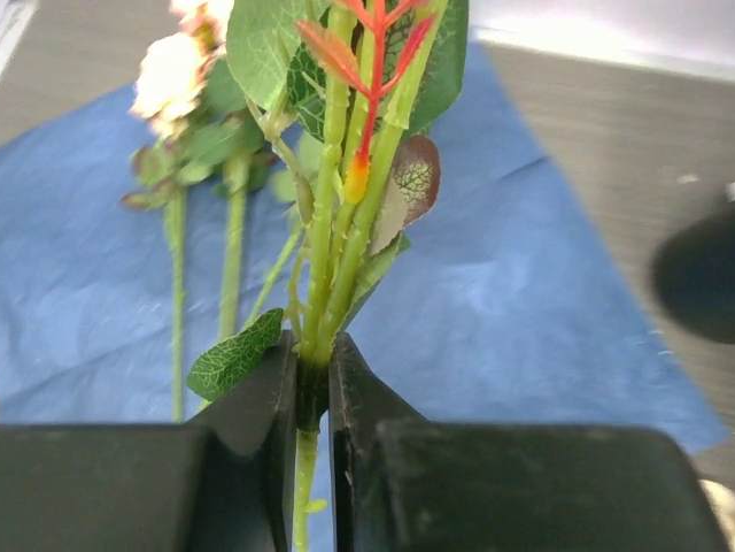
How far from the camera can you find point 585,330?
1.389 feet

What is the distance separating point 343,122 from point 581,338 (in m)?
0.373

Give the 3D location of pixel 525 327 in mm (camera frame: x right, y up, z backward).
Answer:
(130, -43, -425)

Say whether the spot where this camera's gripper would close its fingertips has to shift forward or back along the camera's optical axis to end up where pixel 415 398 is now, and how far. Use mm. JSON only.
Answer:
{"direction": "forward", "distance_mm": 261}

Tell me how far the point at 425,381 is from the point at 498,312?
85mm

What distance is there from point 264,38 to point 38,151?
0.487 meters

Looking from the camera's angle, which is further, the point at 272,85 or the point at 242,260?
the point at 242,260

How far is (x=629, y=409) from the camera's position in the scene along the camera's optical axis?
0.404m

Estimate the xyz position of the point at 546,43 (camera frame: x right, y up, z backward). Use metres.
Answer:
(0.173, 0.227, -0.503)

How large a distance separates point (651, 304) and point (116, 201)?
1.605 feet

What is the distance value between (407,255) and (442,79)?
32.7 cm

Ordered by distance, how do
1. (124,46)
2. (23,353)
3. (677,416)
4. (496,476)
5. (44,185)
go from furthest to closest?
(124,46), (44,185), (23,353), (677,416), (496,476)

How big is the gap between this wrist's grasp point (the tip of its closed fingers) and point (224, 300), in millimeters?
310

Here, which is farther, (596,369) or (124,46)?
(124,46)

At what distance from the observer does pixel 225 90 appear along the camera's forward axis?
15.50 inches

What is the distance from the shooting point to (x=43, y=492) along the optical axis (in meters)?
0.029

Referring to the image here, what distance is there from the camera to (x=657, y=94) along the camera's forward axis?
0.483m

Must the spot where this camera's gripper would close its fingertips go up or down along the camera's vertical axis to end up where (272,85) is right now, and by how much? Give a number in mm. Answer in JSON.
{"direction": "up", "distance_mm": 66}

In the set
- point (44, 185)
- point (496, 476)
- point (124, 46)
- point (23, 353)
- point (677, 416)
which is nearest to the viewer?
point (496, 476)

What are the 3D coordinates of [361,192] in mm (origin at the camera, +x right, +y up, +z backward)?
(-2, 18, -108)

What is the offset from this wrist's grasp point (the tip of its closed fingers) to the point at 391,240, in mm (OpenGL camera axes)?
(22, 28, 29)

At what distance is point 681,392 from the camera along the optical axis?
0.406 metres

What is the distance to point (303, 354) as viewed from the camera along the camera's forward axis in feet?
0.395

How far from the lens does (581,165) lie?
18.33 inches

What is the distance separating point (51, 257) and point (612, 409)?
50.6cm

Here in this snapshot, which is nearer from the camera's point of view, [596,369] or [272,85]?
[272,85]

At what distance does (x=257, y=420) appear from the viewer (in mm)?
79
